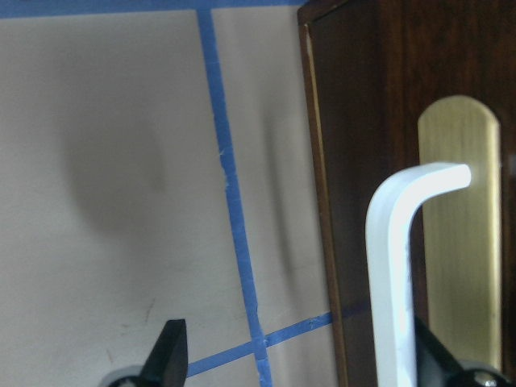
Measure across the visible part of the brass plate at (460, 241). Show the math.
Actual size ≈ 10.4 cm
Edges: (458, 96), (463, 359)
Apparent size = √((463 − 458)² + (359 − 96)²) = 263 px
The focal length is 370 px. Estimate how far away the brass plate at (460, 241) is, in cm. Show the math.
Depth = focal length × actual size / apparent size = 370 × 10.4 / 263 = 14.6 cm
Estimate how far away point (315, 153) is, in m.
0.269
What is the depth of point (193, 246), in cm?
25.3
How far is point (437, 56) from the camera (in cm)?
15.5
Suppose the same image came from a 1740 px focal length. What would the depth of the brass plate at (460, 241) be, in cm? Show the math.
Depth = focal length × actual size / apparent size = 1740 × 10.4 / 263 = 68.8 cm
